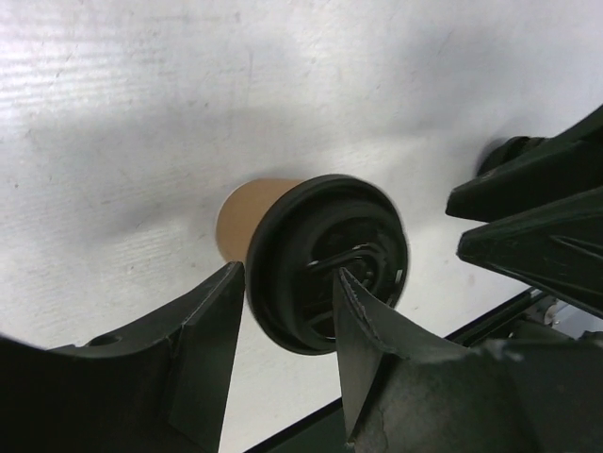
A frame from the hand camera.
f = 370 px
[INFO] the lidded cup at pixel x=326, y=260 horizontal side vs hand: right
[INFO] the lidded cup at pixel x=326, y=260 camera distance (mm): 161
